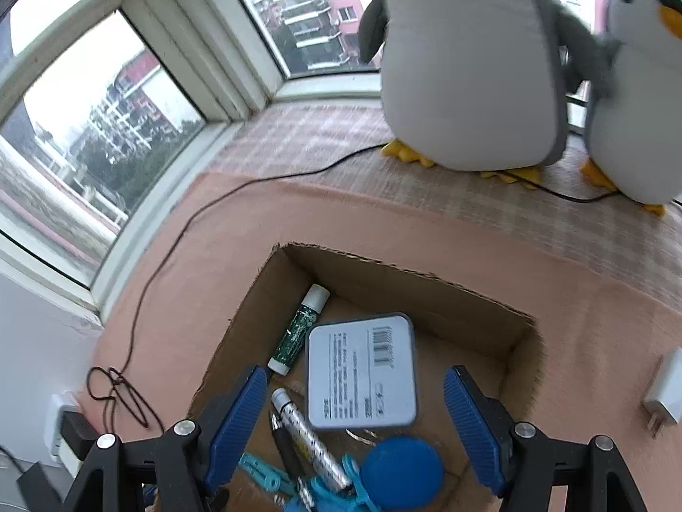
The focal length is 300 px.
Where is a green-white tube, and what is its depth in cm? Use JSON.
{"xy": [300, 329], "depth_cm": 20.8}
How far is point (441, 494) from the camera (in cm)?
14.8
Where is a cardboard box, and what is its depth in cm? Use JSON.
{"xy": [511, 336], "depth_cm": 14.6}
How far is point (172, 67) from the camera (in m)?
0.306
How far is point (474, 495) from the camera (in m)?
0.112
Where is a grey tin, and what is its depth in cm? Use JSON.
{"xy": [360, 372], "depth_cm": 17.0}
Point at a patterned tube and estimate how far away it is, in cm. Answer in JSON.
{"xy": [312, 443], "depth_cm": 17.0}
